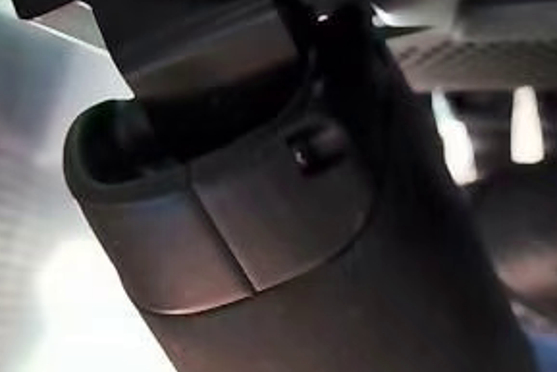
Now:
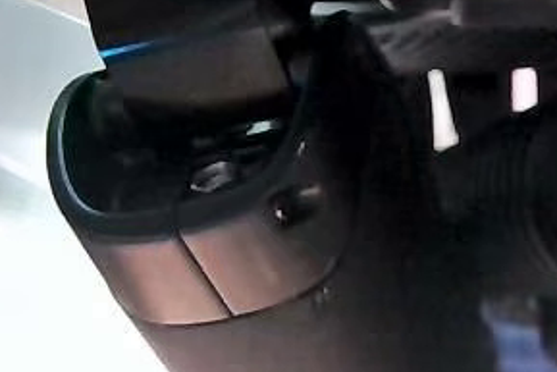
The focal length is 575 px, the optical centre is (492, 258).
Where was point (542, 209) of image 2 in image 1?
moved
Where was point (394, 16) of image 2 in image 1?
on the gripper
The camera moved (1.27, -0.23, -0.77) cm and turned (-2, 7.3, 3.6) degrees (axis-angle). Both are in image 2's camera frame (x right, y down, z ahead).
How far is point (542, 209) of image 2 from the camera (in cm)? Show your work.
In image 1: it moved, so can't triangulate
Estimated depth ~ 7.8 cm
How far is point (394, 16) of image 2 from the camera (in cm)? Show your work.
In image 1: it moves with the camera, so can't triangulate
Estimated depth ~ 7.4 cm
